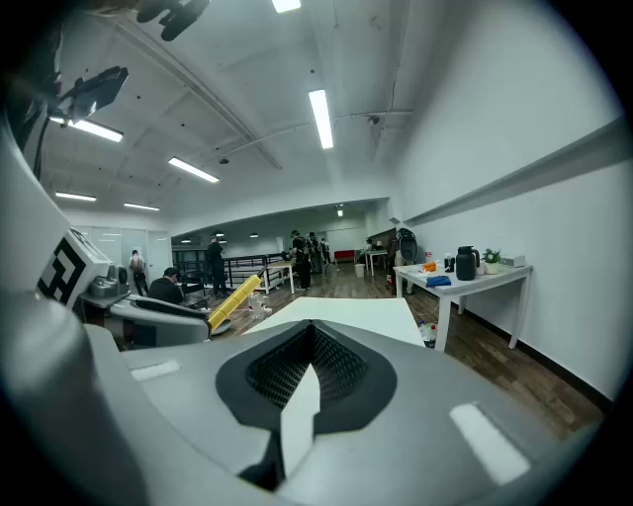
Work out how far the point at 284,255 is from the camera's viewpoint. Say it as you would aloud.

four hundred thirty centimetres

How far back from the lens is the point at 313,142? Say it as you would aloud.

two hundred sixty-nine centimetres

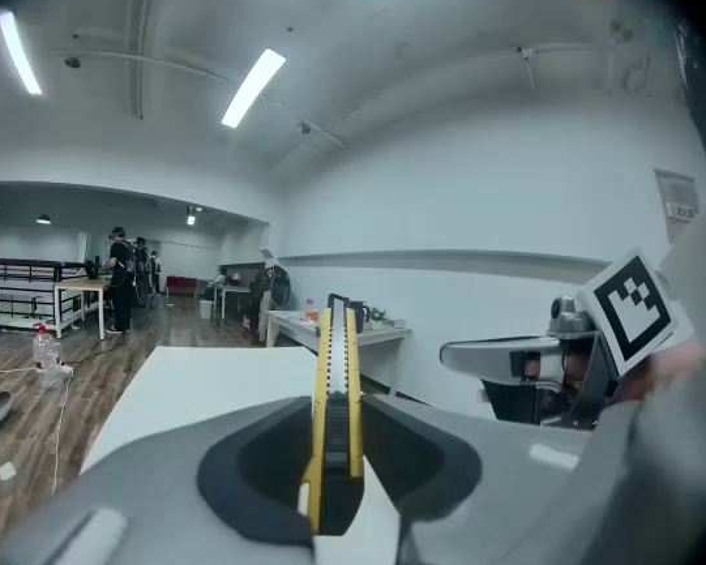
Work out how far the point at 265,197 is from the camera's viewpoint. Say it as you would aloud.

three hundred eleven centimetres

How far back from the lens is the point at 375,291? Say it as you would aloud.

two hundred thirteen centimetres

